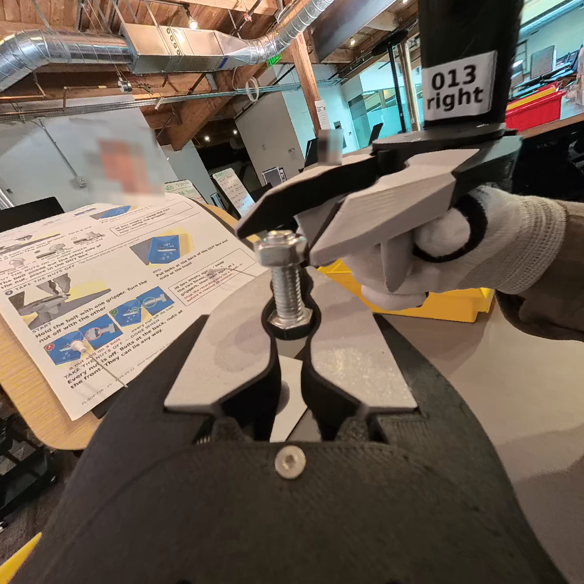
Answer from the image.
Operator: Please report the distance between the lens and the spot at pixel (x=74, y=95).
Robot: about 327.4 centimeters
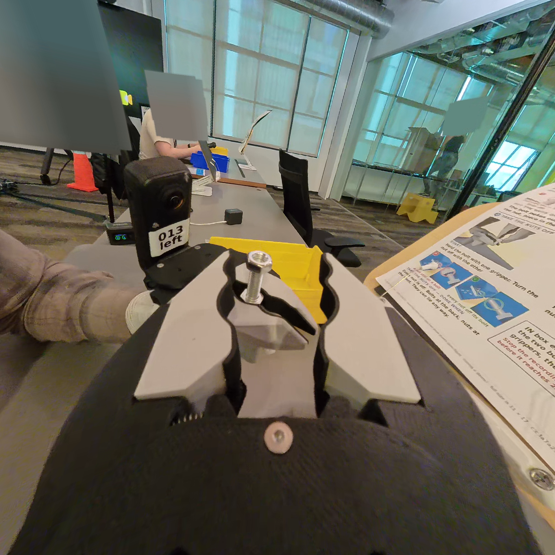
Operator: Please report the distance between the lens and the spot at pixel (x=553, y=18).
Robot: about 272.6 centimeters
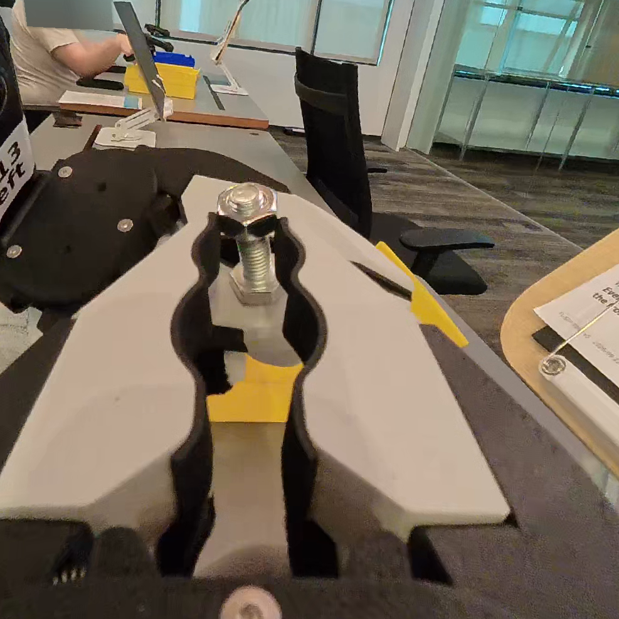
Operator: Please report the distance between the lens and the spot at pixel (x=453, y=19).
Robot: about 482.3 centimeters
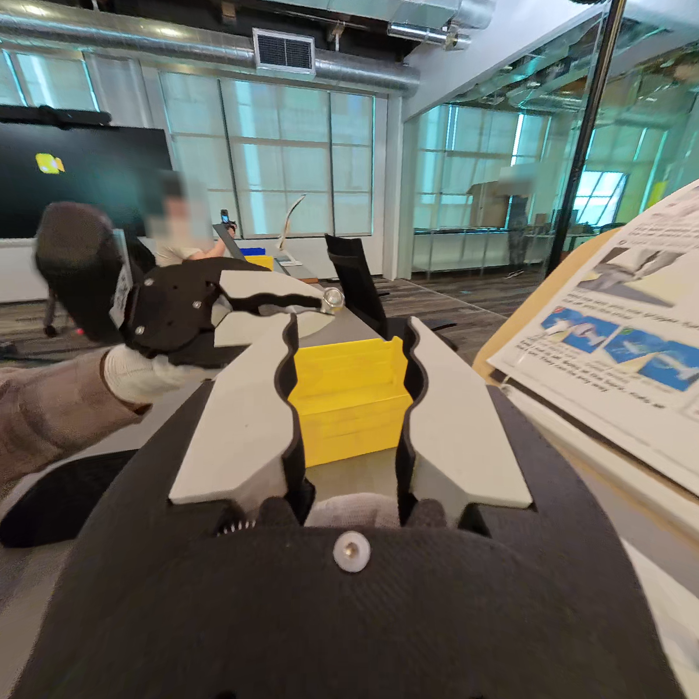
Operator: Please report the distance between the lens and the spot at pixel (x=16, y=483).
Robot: about 39.9 centimeters
